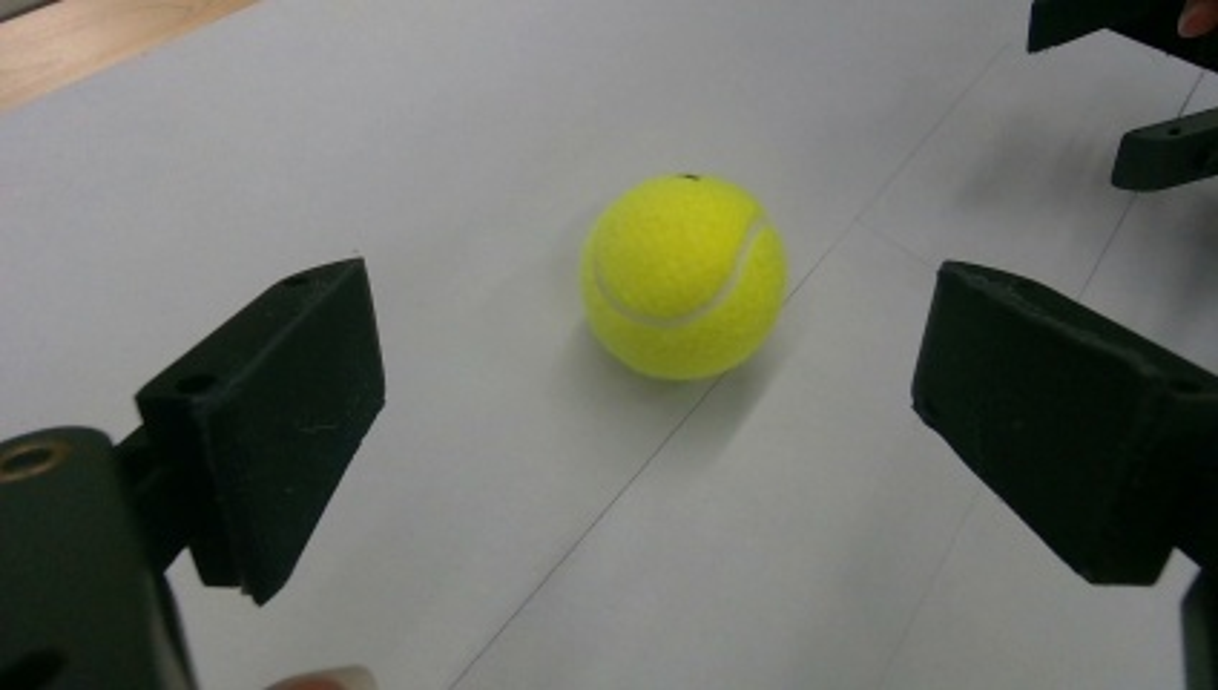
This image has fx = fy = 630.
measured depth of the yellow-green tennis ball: 173 mm
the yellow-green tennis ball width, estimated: 62 mm
